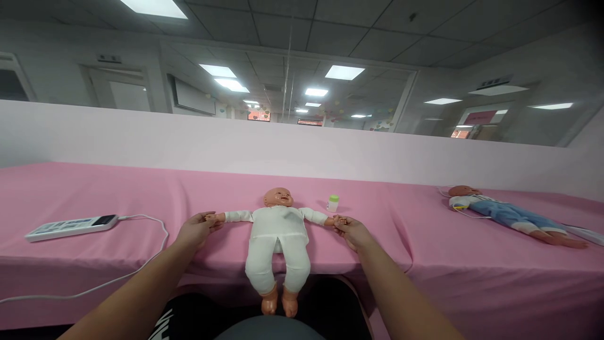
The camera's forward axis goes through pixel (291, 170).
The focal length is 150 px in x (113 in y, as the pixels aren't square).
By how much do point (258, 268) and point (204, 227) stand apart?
19.8 cm

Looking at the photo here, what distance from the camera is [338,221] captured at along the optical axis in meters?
0.498

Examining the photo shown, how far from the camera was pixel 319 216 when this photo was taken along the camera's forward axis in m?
0.513

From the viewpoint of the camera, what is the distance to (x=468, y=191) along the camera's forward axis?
3.175 feet

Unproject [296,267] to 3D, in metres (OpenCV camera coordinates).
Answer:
(0.011, 0.303, 0.353)

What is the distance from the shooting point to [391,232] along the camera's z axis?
538 millimetres

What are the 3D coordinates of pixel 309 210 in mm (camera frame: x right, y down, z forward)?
(62, 197, 551)

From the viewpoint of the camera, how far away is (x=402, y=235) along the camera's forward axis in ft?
1.726

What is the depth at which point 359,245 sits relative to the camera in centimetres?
40.1

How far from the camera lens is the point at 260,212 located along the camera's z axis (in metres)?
0.538

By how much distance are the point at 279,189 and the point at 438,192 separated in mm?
1206

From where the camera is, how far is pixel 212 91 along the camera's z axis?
384.5 centimetres

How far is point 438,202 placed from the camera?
901 mm

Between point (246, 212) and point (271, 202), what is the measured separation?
98 millimetres

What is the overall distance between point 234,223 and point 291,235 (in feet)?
0.752

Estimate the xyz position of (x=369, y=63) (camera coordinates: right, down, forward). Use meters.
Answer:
(1.032, -1.883, 2.009)
